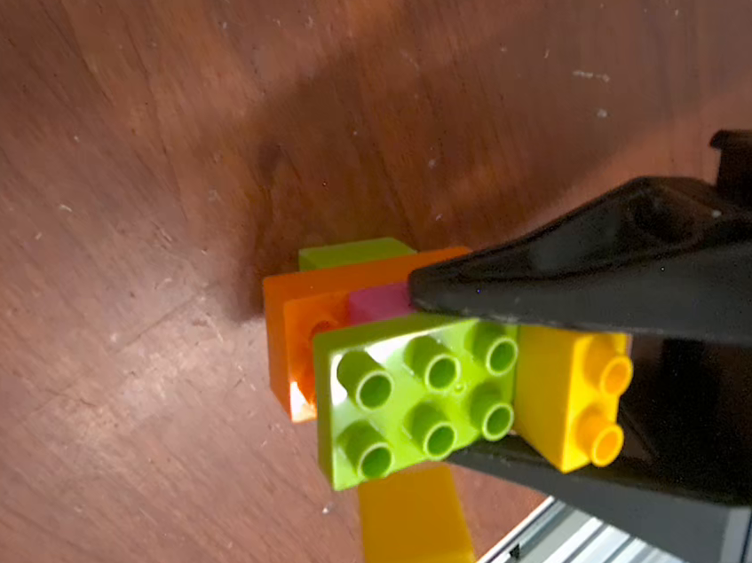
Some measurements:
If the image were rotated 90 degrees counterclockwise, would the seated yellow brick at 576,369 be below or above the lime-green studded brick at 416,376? Above
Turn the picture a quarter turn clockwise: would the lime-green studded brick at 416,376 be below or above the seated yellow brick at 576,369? Above
